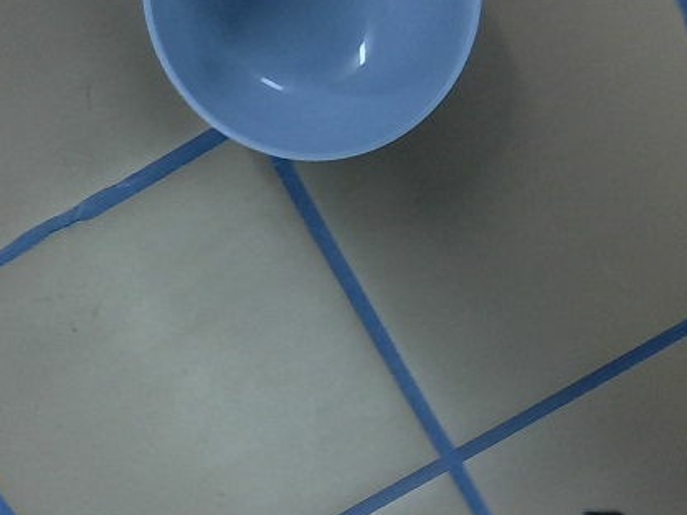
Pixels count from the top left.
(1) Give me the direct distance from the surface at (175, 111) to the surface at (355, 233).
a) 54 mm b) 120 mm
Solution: b)
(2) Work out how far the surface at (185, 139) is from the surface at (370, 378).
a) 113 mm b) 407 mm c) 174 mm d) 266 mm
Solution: c)
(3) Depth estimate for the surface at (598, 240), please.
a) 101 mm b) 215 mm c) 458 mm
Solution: c)
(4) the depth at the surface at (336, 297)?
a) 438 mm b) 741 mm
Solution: a)
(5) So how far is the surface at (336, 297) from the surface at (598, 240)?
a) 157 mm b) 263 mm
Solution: a)
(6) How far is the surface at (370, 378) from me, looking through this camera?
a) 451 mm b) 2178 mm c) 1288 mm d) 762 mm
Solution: a)
